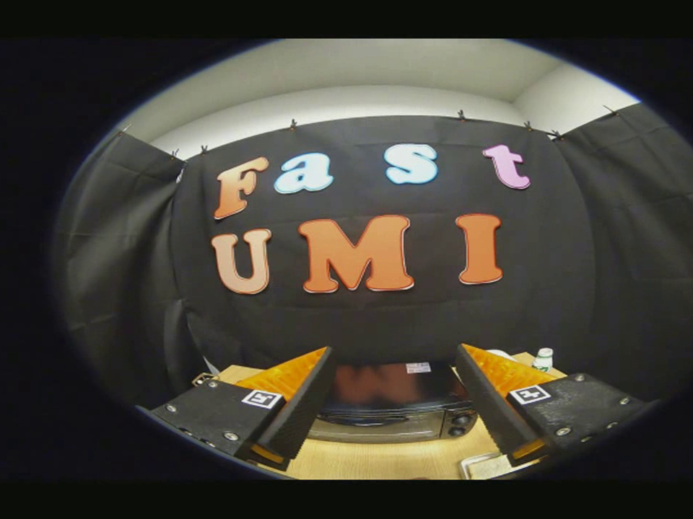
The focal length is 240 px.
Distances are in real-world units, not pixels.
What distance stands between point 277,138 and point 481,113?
1.031 m

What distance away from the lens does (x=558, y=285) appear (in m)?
0.639

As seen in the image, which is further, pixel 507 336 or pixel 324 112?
pixel 324 112

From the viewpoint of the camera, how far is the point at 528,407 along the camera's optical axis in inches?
1.85

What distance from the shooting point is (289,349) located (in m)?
0.870

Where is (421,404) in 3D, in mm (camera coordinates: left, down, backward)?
(-114, 289, -318)

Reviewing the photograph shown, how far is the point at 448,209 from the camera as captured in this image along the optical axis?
0.757m

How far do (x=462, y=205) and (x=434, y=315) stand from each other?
46.4 cm

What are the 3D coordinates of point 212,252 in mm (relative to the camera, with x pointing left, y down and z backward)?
(644, -44, -992)

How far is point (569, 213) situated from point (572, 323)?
0.555m

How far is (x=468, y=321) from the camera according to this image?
721mm

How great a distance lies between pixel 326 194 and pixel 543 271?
0.895 meters

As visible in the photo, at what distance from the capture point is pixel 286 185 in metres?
0.890

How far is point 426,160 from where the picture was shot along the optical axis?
78.3 centimetres

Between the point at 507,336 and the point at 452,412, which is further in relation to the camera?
the point at 507,336

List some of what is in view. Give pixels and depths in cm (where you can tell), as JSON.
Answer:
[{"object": "small white bottle", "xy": [543, 358], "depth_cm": 36.3}, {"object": "metal tray", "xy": [486, 467]}, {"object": "toaster oven", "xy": [392, 404], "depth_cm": 33.6}, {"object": "pale wooden table", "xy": [381, 458]}]

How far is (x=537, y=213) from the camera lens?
681 mm
